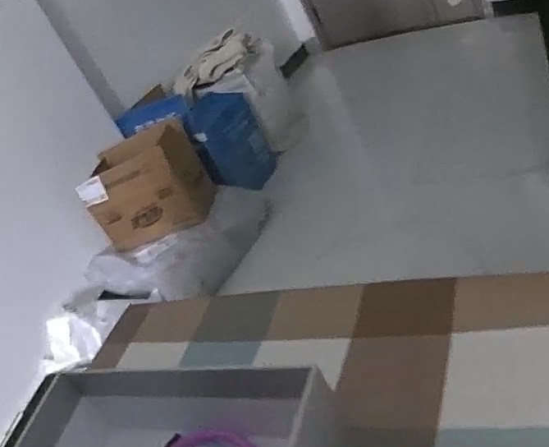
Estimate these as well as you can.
Relative to the camera, is point (24, 303) nearer than point (309, 186)?
[A] No
[B] Yes
-> [B]
For point (410, 444) and point (408, 89), whose distance to the camera is larger?
[A] point (408, 89)
[B] point (410, 444)
-> [A]
Work out how far point (402, 316) is from the camera's viewpoint.
[A] 1042 millimetres
[B] 294 millimetres
[C] 554 millimetres
-> [B]
Find the distance between point (218, 244) and the camera.
[A] 1172 millimetres
[B] 2542 millimetres
-> [A]
Taking depth into account, what's the distance between point (24, 303) and point (410, 444)?
[A] 1078 millimetres
[B] 1635 millimetres
-> [A]
Point (408, 89) to point (402, 316), how far?
[A] 2389 millimetres
[B] 3657 millimetres
[C] 1020 millimetres
[D] 1561 millimetres
-> [D]
